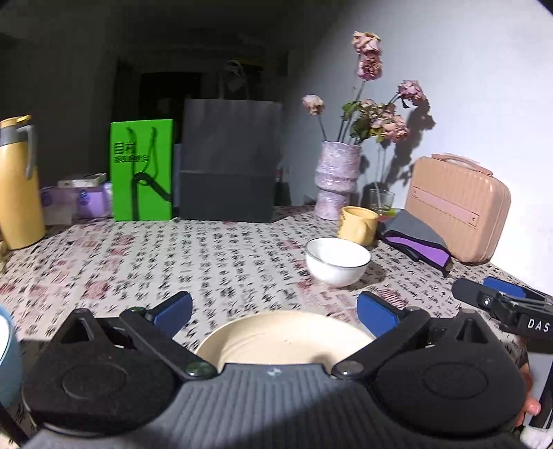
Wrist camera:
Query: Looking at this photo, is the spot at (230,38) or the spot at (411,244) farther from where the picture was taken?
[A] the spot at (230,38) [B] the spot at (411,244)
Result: [A]
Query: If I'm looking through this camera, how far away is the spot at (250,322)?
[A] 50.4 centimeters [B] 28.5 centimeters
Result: [B]
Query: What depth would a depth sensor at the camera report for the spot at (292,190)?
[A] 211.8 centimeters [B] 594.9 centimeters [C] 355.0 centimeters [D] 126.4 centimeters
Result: [A]
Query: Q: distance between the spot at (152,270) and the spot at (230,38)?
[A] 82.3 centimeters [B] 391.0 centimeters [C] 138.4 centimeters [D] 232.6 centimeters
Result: [B]
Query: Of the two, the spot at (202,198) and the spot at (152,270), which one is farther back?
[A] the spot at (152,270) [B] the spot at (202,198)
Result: [B]
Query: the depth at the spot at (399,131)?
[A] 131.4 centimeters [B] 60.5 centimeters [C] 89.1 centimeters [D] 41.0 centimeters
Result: [B]
